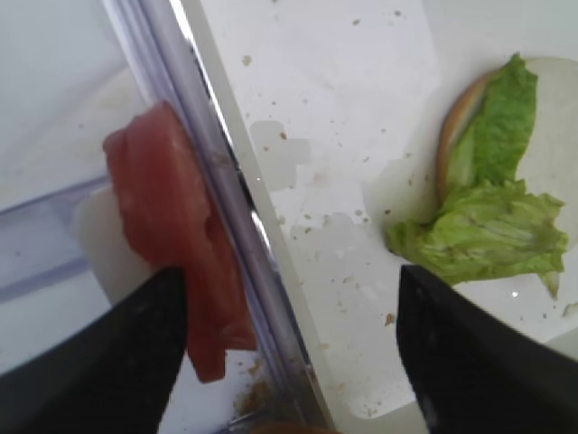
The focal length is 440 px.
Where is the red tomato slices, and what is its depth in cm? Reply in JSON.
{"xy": [167, 227], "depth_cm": 12.1}
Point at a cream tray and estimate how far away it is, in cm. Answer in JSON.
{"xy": [312, 212], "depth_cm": 19.6}
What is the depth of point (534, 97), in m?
0.179
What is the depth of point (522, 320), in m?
0.239
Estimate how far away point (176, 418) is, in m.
0.212
